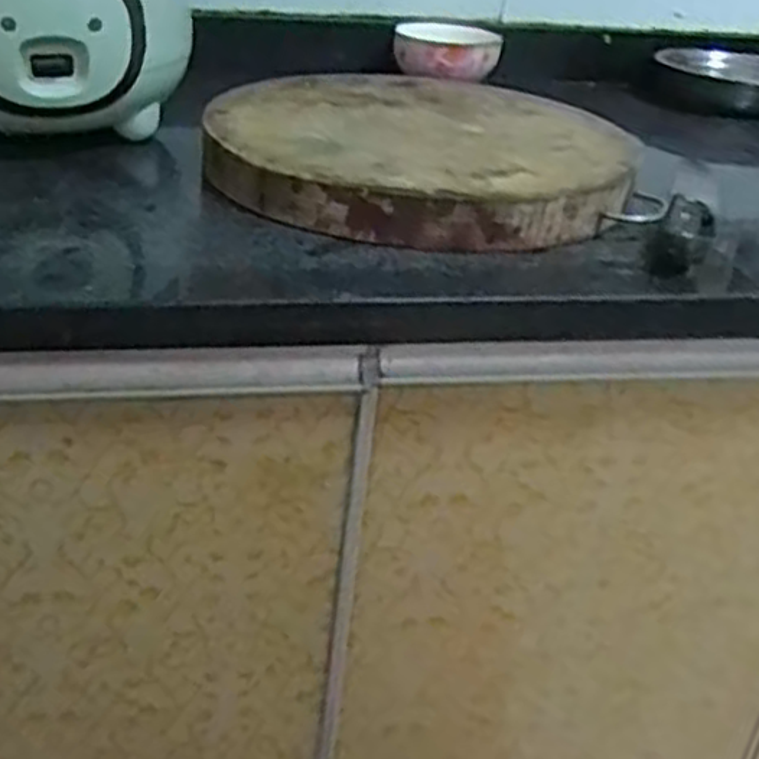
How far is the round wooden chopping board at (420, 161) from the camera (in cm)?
73.7
